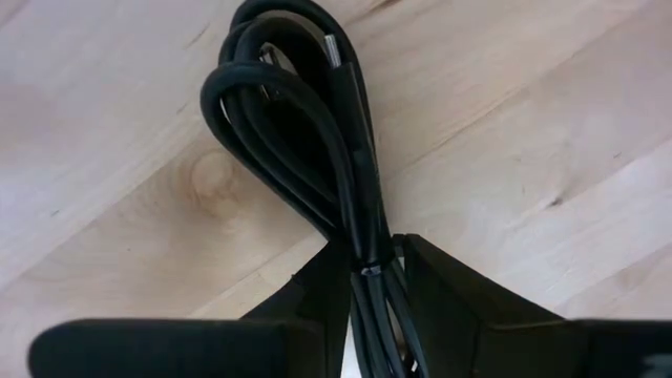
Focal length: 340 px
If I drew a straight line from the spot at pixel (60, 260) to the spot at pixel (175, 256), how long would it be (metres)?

Straight line: 0.036m.

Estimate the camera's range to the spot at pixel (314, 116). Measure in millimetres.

Close to 84mm.

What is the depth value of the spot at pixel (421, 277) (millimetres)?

Looks like 78mm.

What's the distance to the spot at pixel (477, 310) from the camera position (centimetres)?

I'd say 6.0cm.

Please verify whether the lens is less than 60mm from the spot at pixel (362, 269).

No.

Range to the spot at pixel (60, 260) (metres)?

The depth is 0.103m.

